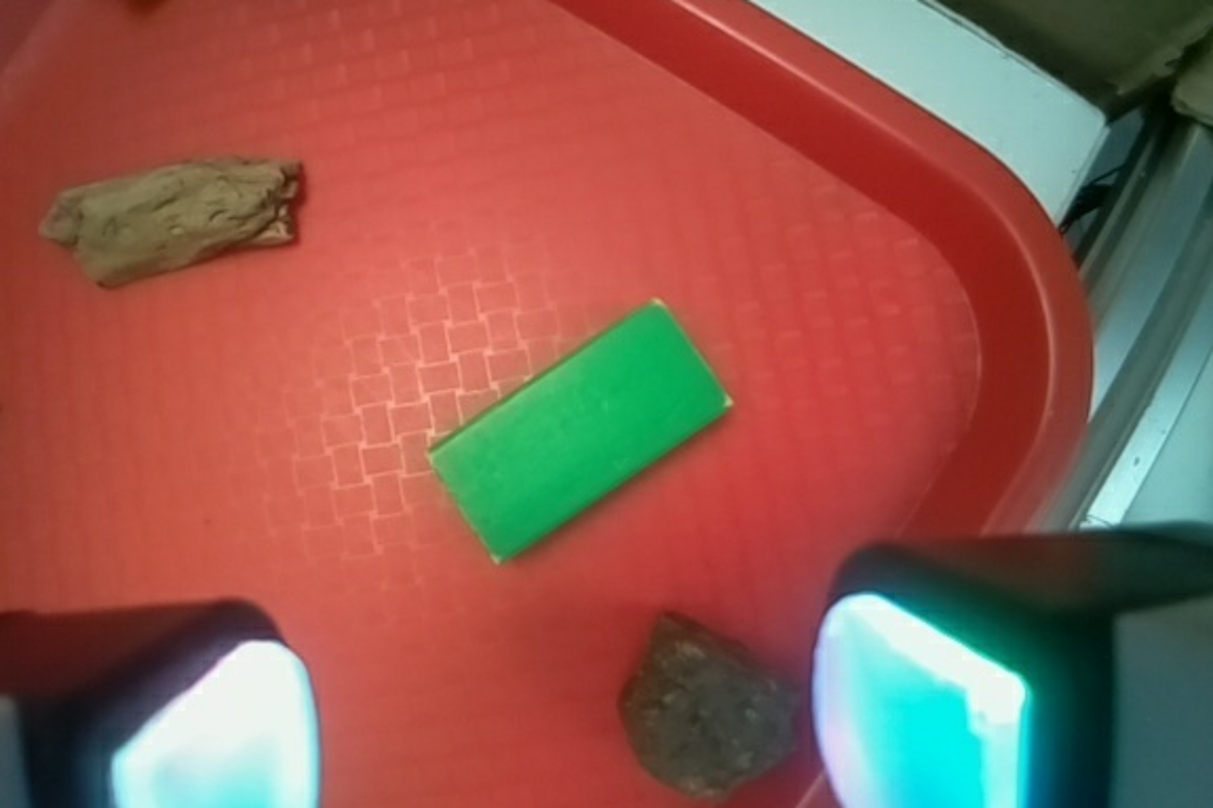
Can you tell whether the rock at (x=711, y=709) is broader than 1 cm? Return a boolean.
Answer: true
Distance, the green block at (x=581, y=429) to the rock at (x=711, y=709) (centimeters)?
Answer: 6.0 cm
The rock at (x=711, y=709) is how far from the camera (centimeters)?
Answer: 12.7 cm
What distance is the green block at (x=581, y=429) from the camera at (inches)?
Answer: 5.8 in
